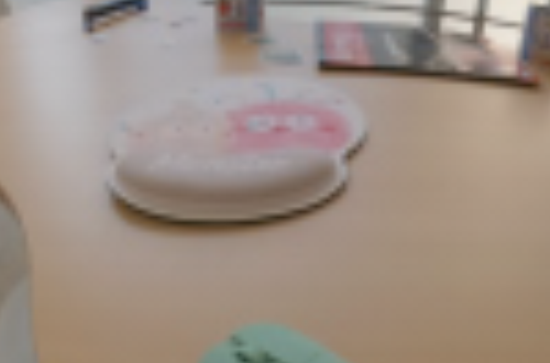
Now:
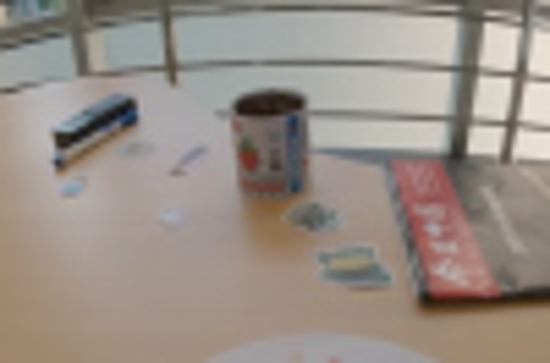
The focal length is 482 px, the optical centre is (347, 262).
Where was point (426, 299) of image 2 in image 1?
[325, 69]
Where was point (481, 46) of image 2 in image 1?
out of view
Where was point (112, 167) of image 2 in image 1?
[129, 28]
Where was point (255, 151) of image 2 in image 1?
[229, 2]
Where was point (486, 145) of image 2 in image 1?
hidden
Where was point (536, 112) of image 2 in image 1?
hidden
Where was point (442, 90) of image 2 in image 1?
hidden
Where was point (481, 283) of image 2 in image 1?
[363, 62]
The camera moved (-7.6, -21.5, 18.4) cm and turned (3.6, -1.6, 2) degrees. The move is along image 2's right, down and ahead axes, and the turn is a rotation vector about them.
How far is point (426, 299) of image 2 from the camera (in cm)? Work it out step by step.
In image 1: (325, 69)
Lens distortion: too large to triangulate
Depth by eye ~ 35.3 cm
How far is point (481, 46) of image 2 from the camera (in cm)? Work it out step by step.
In image 1: out of view, so can't triangulate
Depth by eye ~ 162.0 cm
